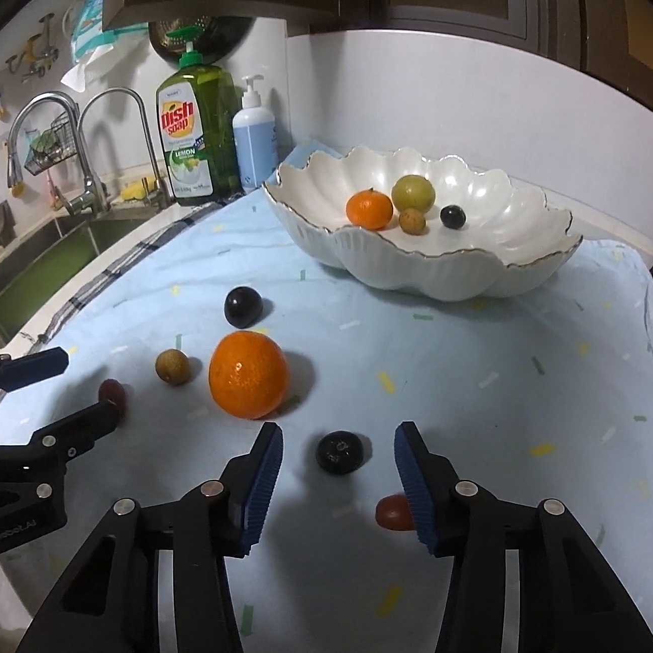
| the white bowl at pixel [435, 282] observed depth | 6.8 inches |
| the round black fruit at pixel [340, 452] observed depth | 5.3 inches |
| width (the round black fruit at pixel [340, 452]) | 0.9 inches |
